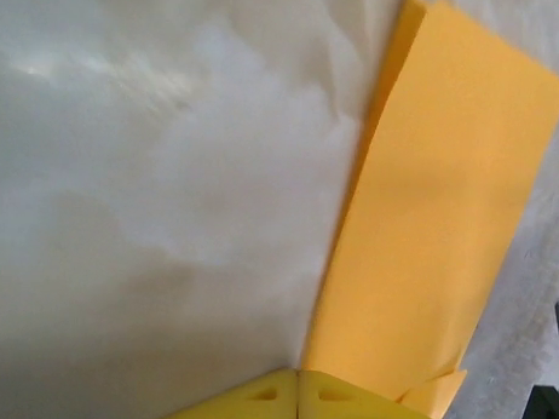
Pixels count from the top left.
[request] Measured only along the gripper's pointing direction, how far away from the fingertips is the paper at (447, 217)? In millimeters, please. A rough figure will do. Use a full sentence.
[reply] The along-axis distance from the fingertips to the paper at (447, 217) works out to 41 millimeters.
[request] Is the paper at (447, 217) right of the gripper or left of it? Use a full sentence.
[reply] To reach the paper at (447, 217), the hand has to go right.
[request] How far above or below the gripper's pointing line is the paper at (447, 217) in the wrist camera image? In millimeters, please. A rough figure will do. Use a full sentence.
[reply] In gripper coordinates, the vertical delta from the gripper's pointing axis to the paper at (447, 217) is 19 millimeters up.
